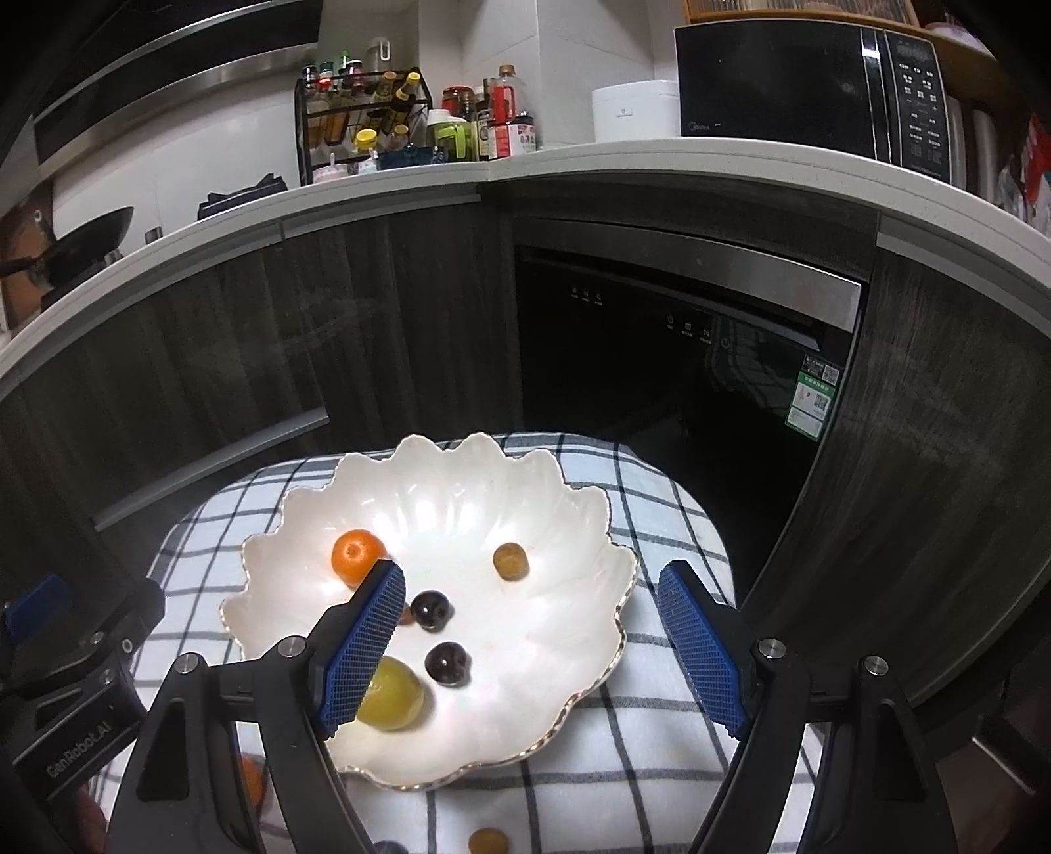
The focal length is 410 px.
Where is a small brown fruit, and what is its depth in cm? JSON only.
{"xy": [512, 560], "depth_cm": 29.4}
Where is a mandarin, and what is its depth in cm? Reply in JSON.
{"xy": [357, 556], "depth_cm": 28.2}
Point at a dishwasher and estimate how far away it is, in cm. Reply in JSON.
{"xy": [689, 342], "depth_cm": 46.4}
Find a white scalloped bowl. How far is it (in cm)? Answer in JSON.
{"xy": [558, 525], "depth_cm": 30.6}
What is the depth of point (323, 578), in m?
0.29
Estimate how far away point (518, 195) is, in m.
0.61
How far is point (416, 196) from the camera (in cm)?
57.3
